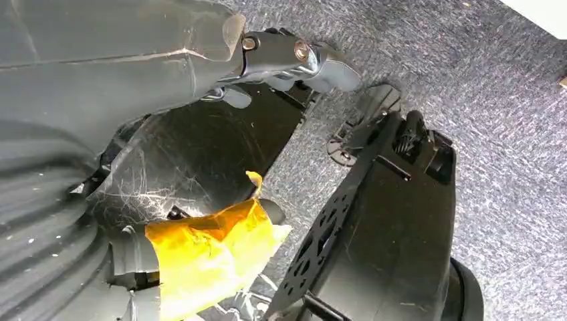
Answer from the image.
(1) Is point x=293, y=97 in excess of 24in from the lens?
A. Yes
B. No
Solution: B. No
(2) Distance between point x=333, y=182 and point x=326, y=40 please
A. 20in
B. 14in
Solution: B. 14in
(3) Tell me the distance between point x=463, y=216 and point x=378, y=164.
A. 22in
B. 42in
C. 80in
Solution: A. 22in
